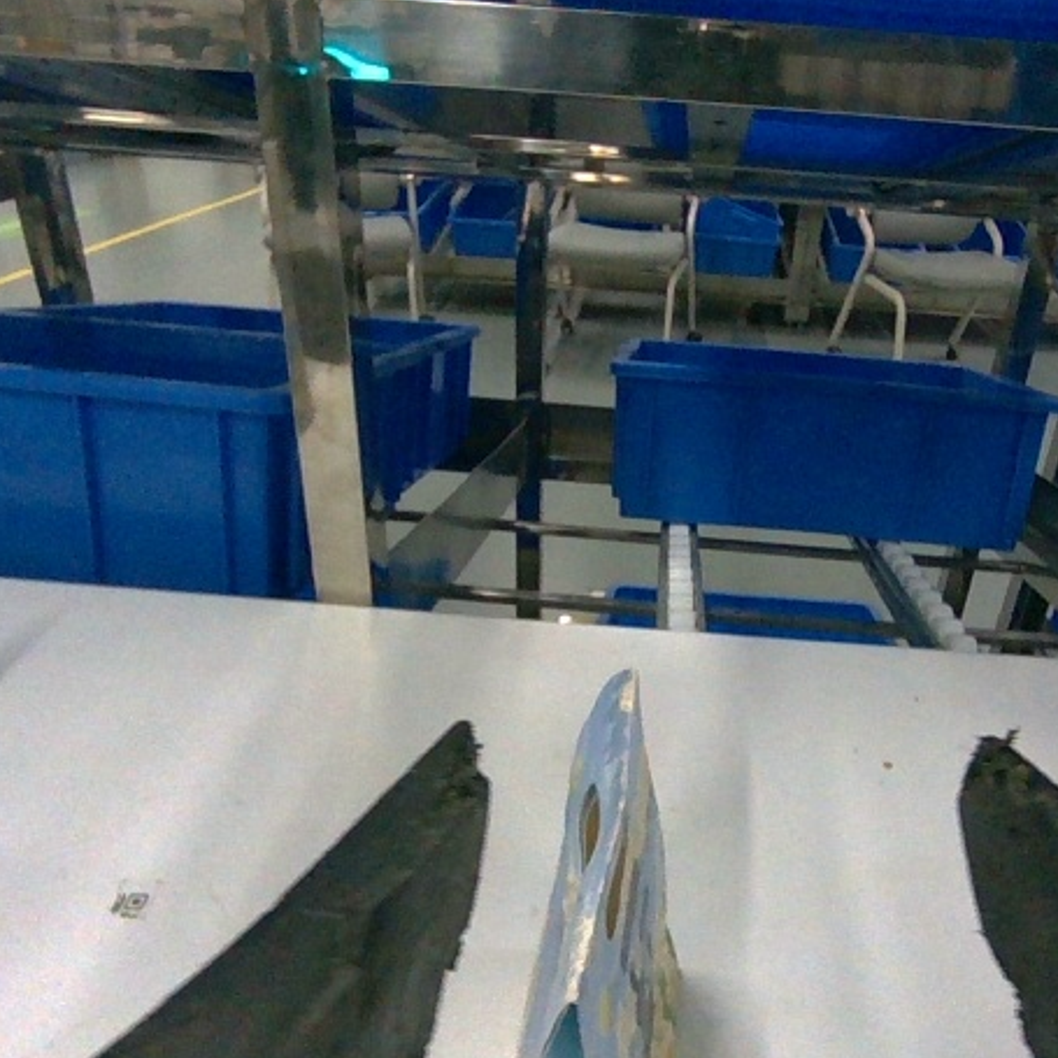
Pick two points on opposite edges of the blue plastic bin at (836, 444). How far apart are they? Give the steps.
Actual span ≈ 45.0 cm
Edges: (617, 427), (1034, 461)
Apparent span = √((1034 − 617)² + (461 − 427)²) = 418 px
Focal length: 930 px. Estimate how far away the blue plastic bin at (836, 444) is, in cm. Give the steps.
Depth = focal length × actual span ÷ apparent span = 930 × 45.0 ÷ 418 = 100.1 cm
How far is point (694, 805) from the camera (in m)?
0.474
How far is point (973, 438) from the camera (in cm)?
99.2
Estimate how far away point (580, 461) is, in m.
1.333
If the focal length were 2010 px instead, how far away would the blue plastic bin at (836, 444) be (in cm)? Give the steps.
Depth = focal length × actual span ÷ apparent span = 2010 × 45.0 ÷ 418 = 216.4 cm
